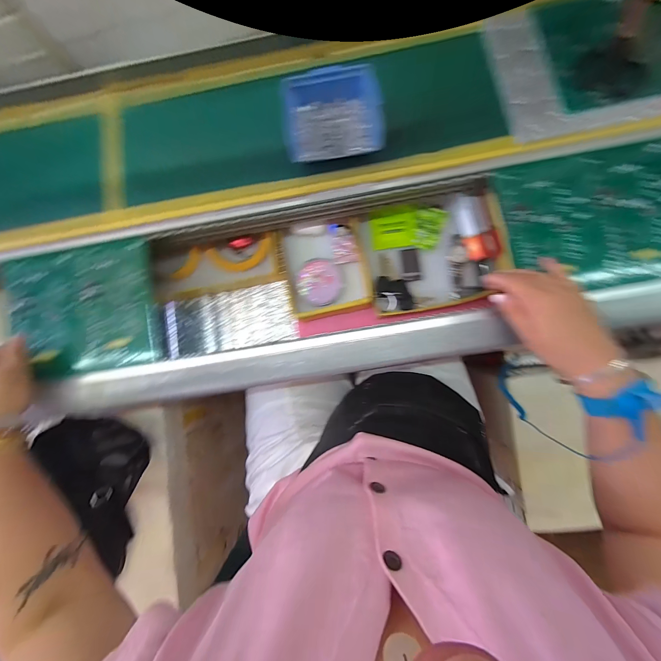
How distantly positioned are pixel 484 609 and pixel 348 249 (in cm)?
40.2

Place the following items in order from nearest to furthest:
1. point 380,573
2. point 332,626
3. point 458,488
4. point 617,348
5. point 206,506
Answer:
1. point 332,626
2. point 380,573
3. point 617,348
4. point 458,488
5. point 206,506

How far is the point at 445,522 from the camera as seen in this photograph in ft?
0.82

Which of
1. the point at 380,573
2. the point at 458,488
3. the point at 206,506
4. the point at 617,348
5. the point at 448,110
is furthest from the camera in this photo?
the point at 206,506

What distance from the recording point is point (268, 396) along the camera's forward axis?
0.53m

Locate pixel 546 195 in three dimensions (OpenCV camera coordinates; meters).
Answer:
(0.265, -0.166, 0.360)

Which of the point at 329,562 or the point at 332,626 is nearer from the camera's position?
the point at 332,626

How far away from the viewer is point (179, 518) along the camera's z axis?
2.000 feet

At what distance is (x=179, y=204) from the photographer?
1.273 ft

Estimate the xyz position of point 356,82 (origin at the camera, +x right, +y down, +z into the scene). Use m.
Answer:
(0.030, -0.292, 0.344)

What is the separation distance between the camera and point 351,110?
0.36m

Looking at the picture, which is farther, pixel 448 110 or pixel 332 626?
pixel 448 110

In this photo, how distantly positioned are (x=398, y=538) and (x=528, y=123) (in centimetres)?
47.0

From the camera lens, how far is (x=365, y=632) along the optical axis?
0.19 meters

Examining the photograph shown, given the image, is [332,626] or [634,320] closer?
[332,626]

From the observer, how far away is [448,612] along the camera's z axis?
0.637ft

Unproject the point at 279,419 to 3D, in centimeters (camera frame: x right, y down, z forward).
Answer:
(-8.7, 15.3, 50.4)

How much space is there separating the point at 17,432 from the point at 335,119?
1.681ft

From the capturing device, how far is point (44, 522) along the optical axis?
0.31 metres

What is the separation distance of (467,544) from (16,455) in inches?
18.12

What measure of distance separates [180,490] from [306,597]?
0.53 m

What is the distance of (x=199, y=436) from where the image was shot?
727 millimetres

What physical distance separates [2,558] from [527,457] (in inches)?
28.54
